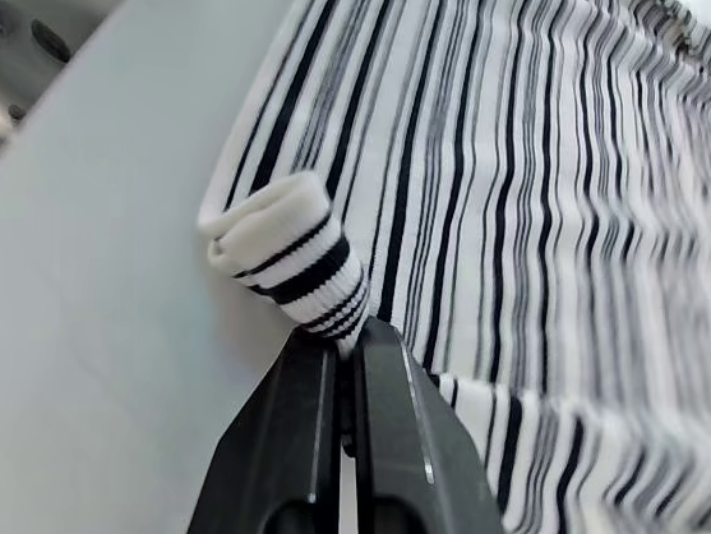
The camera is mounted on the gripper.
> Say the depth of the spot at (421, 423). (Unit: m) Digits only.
0.058
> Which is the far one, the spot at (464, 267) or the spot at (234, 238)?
spot at (464, 267)
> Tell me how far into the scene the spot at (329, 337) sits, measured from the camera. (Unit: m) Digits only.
0.072
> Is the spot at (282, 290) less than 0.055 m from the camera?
No
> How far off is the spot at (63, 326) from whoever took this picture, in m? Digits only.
0.096
